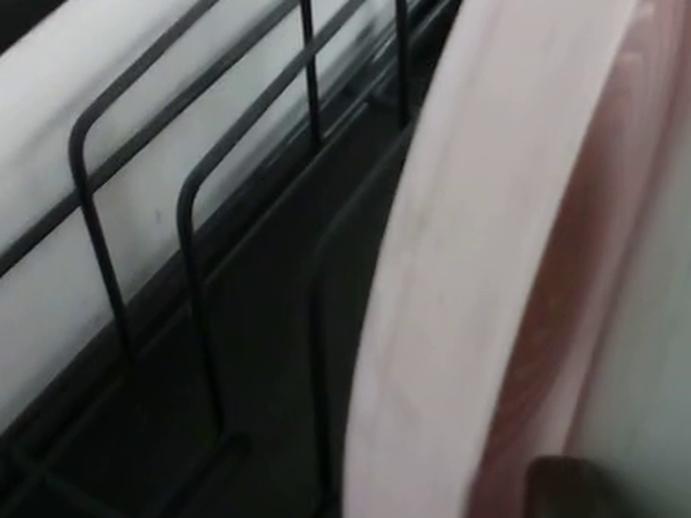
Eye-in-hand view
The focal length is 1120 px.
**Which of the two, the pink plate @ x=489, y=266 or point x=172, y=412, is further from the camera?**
point x=172, y=412

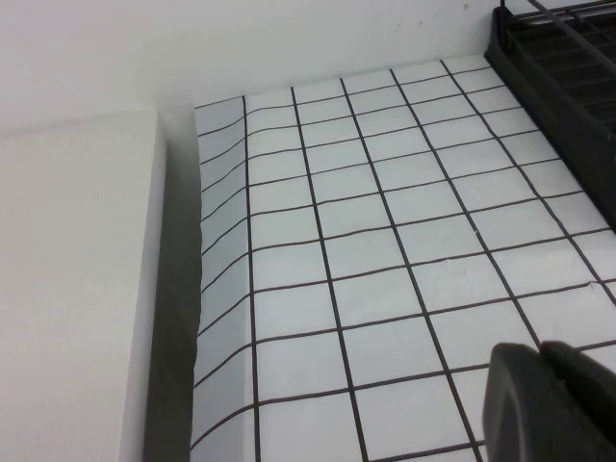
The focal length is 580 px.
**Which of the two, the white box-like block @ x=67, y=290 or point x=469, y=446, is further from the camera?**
the white box-like block @ x=67, y=290

